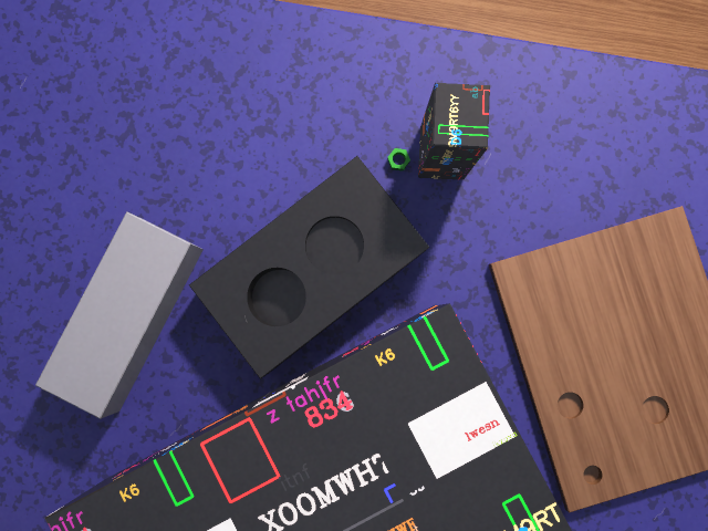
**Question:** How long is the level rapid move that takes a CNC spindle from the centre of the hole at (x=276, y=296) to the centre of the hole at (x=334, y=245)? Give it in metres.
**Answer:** 0.047

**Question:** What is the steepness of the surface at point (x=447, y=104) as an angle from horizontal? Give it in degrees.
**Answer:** 0

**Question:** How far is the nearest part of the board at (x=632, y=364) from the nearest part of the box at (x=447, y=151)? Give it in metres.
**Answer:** 0.057

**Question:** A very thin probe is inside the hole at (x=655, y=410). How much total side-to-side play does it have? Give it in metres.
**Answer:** 0.017

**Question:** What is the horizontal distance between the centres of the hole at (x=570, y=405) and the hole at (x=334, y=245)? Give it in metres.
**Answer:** 0.177

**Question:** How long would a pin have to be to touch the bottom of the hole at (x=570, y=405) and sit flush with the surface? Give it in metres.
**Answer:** 0.004

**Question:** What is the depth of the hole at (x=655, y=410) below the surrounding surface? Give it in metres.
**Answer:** 0.003

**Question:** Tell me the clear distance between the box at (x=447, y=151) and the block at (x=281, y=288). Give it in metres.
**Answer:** 0.027

